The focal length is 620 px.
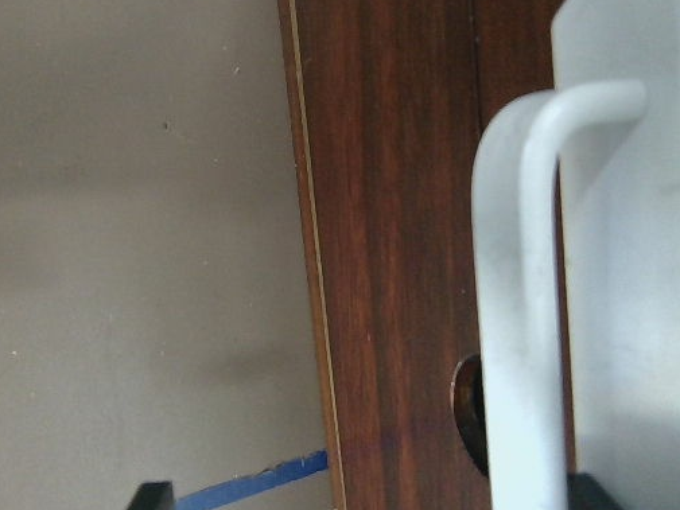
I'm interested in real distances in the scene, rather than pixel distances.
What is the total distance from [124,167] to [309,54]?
81 mm

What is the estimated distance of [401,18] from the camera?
18.1cm

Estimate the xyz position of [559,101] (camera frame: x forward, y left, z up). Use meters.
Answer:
(0.105, -0.037, 0.026)

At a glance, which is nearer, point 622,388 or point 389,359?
point 622,388

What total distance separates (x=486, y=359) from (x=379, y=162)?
101 mm

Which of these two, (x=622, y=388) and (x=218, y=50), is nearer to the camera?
(x=622, y=388)

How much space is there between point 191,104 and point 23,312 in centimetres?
9.9

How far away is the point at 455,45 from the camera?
0.534ft

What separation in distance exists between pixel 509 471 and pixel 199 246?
0.161 m

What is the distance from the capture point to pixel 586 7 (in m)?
0.118

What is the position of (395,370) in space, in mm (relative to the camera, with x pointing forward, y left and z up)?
(216, -19, -40)

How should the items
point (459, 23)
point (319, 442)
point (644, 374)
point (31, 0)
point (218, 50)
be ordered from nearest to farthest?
1. point (644, 374)
2. point (459, 23)
3. point (31, 0)
4. point (218, 50)
5. point (319, 442)

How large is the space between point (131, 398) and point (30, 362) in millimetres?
40

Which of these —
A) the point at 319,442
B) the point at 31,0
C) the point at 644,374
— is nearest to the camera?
the point at 644,374

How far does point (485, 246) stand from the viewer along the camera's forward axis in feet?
0.365

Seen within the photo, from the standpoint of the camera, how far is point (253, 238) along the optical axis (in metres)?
0.257

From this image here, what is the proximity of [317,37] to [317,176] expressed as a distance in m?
0.052

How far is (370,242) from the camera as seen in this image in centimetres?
21.6

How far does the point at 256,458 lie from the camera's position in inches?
10.54

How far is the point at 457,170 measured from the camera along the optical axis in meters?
0.170

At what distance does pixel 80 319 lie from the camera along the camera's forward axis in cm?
22.8

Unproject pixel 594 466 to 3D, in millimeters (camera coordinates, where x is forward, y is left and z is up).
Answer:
(134, -54, -45)

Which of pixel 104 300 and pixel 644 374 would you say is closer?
pixel 644 374
